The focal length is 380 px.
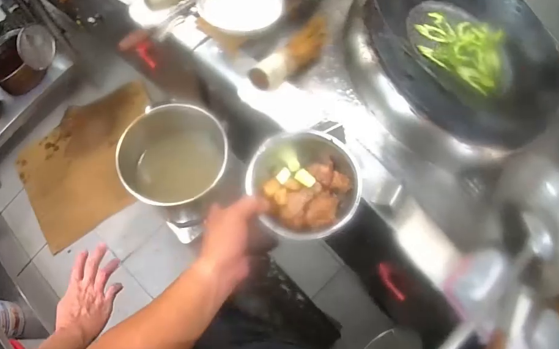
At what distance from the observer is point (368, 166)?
0.673 m

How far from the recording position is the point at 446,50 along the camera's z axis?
0.697 metres

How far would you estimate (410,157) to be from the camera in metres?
0.758

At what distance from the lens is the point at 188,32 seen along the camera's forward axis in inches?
30.30

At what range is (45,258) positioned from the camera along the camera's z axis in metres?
1.363

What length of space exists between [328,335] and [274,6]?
1.145 m

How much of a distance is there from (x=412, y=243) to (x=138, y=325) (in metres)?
0.475

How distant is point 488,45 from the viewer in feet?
2.381

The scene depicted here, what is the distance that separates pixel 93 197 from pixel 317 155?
3.761ft

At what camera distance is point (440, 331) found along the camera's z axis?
0.774 meters

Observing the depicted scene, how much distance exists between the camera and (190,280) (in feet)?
1.360

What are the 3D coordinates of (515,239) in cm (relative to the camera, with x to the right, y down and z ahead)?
(46.9, 9.5, 62.7)

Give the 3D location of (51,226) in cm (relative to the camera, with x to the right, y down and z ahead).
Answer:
(-97.8, 19.6, 139.9)

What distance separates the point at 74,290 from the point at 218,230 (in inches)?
11.91

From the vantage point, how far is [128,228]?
53.94 inches

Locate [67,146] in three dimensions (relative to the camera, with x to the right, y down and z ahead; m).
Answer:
(-0.929, -0.158, 1.497)
